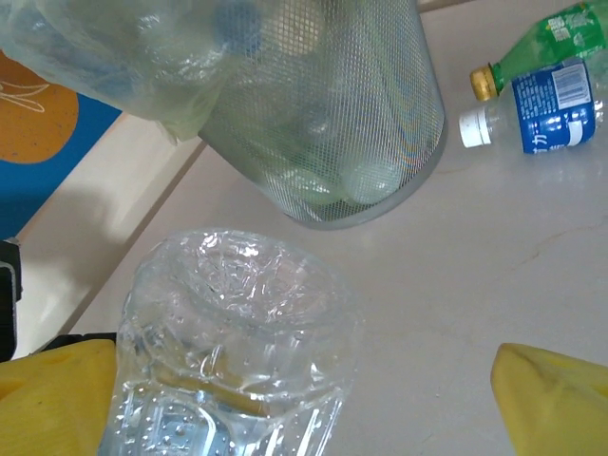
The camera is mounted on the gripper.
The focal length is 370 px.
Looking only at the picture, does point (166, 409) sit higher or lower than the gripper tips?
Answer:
In the picture, point (166, 409) appears lower than the gripper tips.
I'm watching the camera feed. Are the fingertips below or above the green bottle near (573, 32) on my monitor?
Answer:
The fingertips appear below the green bottle near (573, 32) in the picture.
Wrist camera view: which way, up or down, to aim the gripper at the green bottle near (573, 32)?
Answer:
Go up.
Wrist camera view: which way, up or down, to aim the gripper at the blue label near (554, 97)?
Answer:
Go up.
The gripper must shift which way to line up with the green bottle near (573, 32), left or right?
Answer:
From what I can see, right.
